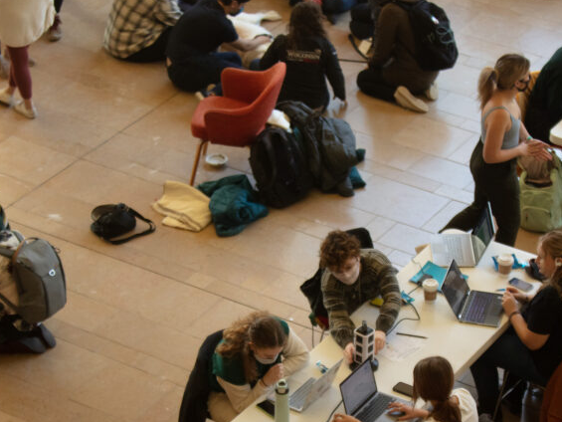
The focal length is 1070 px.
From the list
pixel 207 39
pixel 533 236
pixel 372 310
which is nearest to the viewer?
pixel 372 310

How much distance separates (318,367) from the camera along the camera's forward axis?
16.8 feet

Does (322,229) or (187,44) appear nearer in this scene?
(322,229)

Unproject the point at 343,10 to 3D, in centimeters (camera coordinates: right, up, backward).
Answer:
(57, 183, -986)

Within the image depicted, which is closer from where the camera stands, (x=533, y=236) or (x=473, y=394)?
(x=473, y=394)

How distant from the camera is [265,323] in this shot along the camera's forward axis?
4.75m

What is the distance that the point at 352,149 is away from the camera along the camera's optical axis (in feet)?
25.0

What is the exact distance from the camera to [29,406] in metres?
5.90

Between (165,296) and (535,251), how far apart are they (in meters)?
2.44

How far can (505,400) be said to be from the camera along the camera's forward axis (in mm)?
5852

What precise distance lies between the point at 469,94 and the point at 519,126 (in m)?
2.54

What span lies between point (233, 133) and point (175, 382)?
81.7 inches

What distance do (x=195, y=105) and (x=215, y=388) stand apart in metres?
4.03

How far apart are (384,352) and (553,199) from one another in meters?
2.39

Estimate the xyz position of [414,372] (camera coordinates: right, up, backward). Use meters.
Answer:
(0.58, -0.70, -4.61)

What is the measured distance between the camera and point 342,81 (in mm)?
8162

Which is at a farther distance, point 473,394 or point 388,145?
point 388,145

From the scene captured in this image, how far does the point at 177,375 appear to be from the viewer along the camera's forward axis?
610cm

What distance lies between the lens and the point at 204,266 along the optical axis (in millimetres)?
6976

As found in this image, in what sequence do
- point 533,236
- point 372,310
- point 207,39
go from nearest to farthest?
1. point 372,310
2. point 533,236
3. point 207,39

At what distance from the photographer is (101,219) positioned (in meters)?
7.17

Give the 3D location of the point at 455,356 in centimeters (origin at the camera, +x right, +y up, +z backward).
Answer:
(85, -71, -519)

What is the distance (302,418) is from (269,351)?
0.35m
